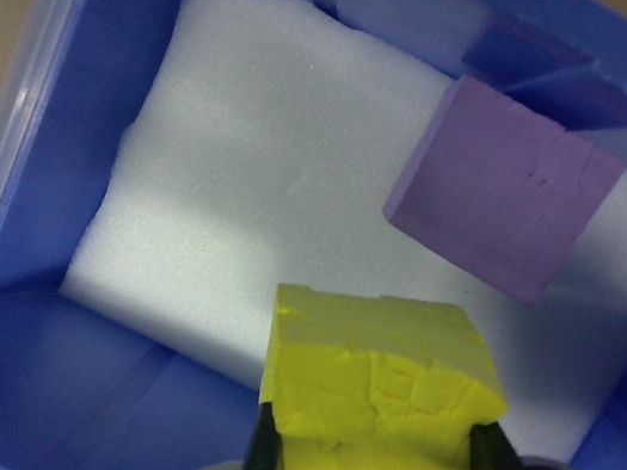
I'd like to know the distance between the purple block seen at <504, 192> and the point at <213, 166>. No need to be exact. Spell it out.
five inches
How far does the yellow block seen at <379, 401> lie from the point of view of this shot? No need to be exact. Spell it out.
five inches
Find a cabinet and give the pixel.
not in this picture
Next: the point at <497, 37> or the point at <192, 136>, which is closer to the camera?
the point at <497, 37>
